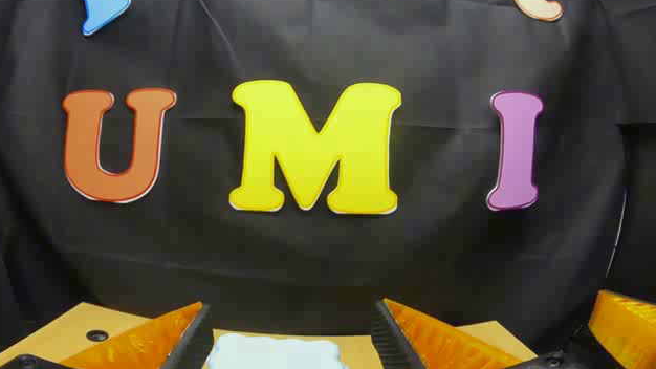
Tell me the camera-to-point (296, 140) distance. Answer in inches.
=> About 23 in.
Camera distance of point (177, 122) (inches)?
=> 23 in, roughly.
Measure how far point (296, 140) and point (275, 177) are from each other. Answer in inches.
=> Straight line: 3 in.
